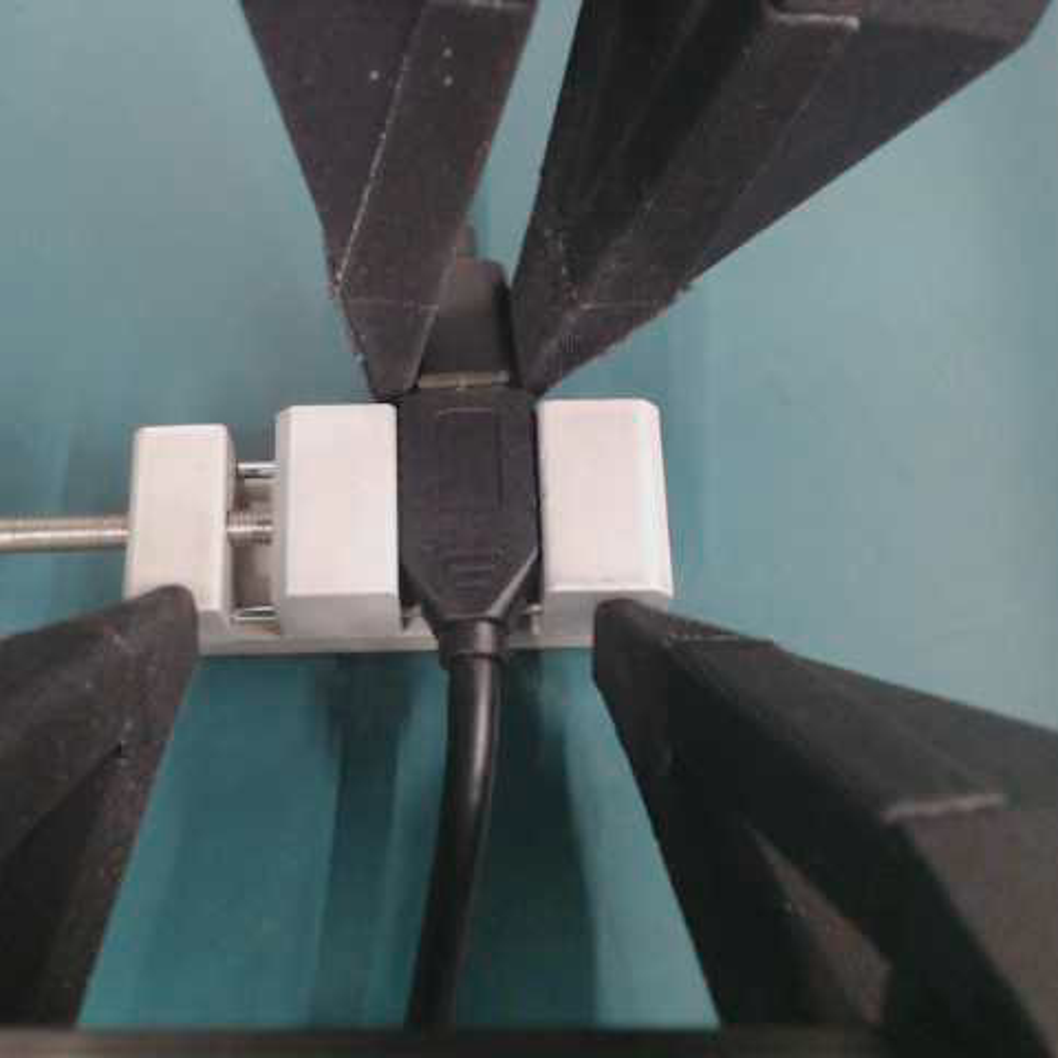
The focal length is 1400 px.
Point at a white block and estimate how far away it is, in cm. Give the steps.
Position in the image: (333, 486)
Opposite edges: (332, 407), (338, 639)
Span in pixels = √((338 - 332)² + (639 - 407)²) = 232 px
Real span ≈ 2.8 cm
Distance from the camera = focal length × real span / span in pixels = 1400 × 2.8 / 232 = 16.9 cm
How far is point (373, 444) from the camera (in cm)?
16.8
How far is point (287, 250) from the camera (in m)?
0.21
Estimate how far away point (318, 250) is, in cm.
21.0
